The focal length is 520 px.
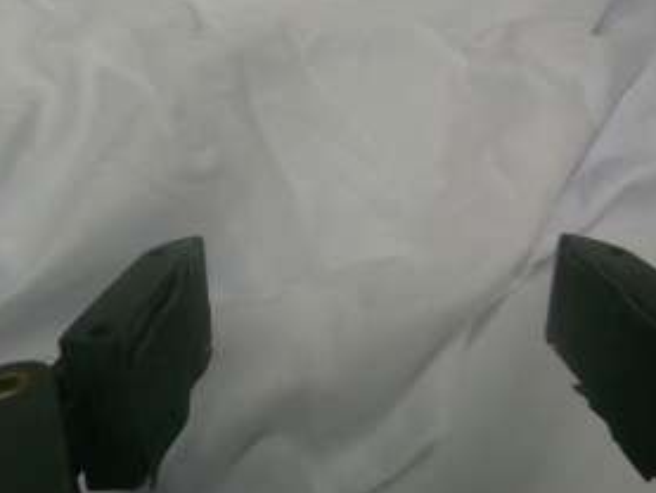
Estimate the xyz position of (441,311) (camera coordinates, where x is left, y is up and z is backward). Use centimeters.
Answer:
(-3.4, -2.0, -15.6)

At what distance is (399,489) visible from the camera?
0.132 m

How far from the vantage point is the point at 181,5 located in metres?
0.194

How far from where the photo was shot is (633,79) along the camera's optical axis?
0.217 meters

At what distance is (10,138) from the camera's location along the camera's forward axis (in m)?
0.158

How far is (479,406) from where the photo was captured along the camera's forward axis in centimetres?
14.4

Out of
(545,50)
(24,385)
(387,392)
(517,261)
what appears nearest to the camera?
(24,385)

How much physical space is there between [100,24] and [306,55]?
0.075 metres

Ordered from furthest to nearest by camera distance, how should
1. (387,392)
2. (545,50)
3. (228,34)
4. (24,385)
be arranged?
(545,50), (228,34), (387,392), (24,385)

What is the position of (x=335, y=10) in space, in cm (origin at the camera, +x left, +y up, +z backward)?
(-0.3, 9.5, -20.6)

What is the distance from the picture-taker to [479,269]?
164 mm

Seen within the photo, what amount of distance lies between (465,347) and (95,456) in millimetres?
111

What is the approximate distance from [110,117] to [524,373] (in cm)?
15.2

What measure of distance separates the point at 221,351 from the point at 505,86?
0.149 meters

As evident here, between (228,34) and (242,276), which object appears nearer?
(242,276)

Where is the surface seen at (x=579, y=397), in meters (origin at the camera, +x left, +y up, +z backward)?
(-0.073, -0.044, -0.149)

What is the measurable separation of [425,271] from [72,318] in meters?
0.102

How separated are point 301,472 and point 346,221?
7.4cm

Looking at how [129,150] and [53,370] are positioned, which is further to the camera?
[129,150]

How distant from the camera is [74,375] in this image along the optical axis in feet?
0.212

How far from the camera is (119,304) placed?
0.073 m

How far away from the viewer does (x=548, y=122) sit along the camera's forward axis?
0.649 feet

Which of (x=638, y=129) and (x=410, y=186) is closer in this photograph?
(x=410, y=186)
